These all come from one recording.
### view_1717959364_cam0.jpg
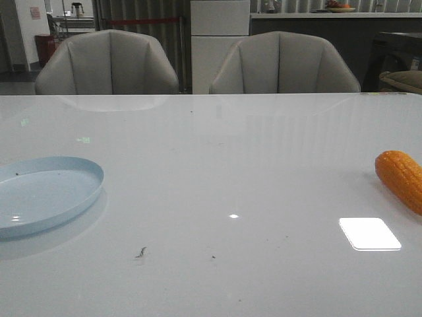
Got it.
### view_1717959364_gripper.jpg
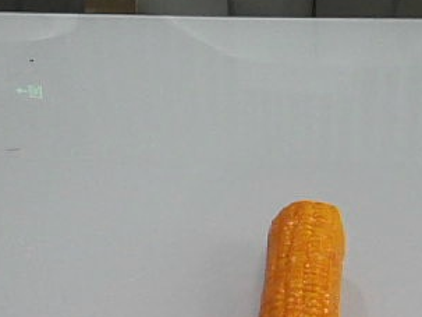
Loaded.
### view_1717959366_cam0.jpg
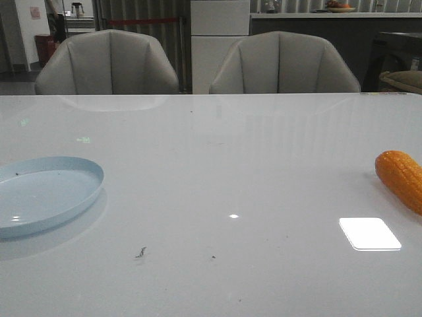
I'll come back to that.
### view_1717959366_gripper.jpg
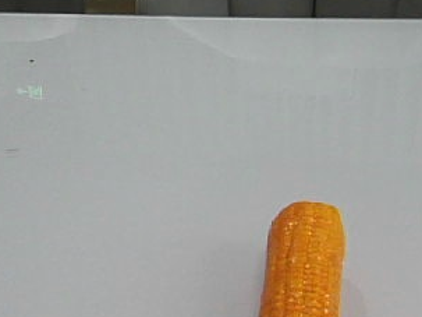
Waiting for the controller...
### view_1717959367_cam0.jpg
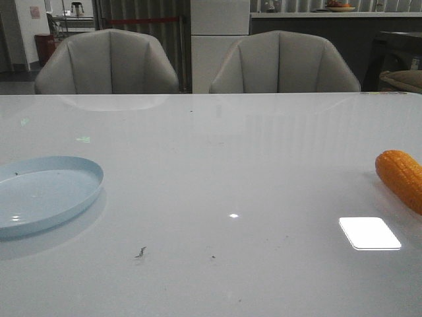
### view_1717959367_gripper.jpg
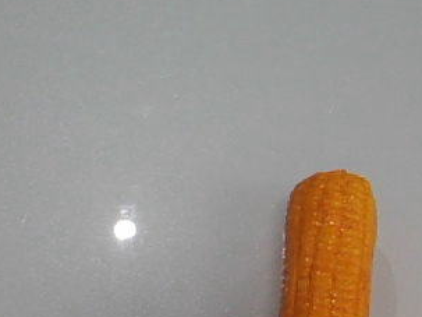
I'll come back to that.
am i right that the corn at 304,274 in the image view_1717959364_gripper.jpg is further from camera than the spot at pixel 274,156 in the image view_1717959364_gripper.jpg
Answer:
no
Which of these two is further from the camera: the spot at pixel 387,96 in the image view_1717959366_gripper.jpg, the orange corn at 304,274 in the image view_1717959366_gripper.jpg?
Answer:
spot at pixel 387,96 in the image view_1717959366_gripper.jpg
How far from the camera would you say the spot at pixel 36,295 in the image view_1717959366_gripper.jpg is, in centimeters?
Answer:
39.7
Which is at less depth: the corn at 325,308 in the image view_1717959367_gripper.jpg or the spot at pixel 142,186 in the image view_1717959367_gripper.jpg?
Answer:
corn at 325,308 in the image view_1717959367_gripper.jpg
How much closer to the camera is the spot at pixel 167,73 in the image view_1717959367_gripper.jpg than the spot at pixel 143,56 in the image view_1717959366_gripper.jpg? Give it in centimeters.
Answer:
33.0
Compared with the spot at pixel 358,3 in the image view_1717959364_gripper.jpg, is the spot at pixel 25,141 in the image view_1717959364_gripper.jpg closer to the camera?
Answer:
yes
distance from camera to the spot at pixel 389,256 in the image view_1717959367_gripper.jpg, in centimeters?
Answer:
34.7
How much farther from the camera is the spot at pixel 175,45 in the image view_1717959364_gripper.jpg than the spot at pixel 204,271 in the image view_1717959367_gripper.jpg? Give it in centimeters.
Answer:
44.5
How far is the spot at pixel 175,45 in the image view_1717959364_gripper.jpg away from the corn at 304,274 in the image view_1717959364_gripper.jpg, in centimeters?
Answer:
50.1
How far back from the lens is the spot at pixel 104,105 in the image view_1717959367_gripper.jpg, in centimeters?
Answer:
42.2
